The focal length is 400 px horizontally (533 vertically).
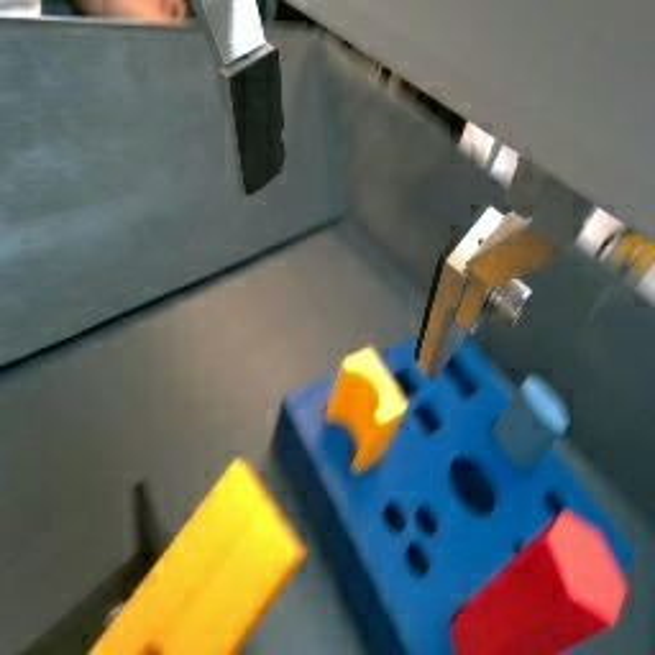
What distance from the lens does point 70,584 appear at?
0.260 meters

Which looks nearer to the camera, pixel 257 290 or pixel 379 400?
pixel 379 400

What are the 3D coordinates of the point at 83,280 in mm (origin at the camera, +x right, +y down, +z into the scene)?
(-217, -32, 363)

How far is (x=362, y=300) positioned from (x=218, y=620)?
0.362 meters

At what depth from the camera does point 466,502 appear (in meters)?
0.367

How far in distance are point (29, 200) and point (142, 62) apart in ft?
0.522

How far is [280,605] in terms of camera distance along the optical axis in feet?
0.952

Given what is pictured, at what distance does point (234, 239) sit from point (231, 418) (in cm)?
18.0

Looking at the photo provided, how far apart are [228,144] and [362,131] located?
0.203 m

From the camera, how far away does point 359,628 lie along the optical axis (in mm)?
293

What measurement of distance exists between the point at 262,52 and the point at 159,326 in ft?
0.996

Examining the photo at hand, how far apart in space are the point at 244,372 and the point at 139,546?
166 millimetres

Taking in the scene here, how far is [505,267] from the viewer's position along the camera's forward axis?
110 millimetres

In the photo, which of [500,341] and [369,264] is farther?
[369,264]

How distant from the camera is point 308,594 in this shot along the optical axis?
30.0 centimetres

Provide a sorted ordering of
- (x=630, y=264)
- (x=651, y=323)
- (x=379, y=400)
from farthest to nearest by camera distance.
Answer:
(x=630, y=264) → (x=651, y=323) → (x=379, y=400)

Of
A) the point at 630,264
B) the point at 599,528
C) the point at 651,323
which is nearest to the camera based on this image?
the point at 599,528

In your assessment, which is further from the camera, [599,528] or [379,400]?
[599,528]

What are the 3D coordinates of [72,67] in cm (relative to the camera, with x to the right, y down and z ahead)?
(-23.1, -18.2, 36.9)

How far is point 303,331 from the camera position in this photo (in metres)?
0.454

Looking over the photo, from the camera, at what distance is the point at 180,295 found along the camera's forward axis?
1.409 feet

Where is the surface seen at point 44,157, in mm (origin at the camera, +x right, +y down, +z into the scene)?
(-243, -113, 349)

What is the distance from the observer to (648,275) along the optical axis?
460 mm
